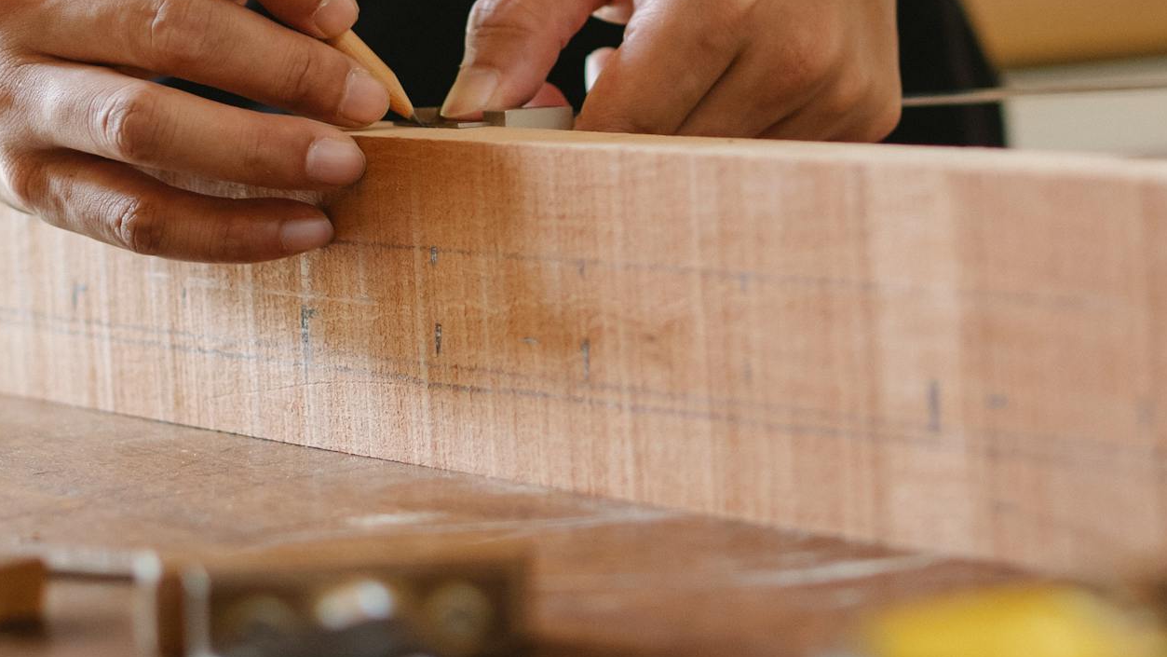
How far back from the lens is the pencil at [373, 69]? around 65.5 centimeters
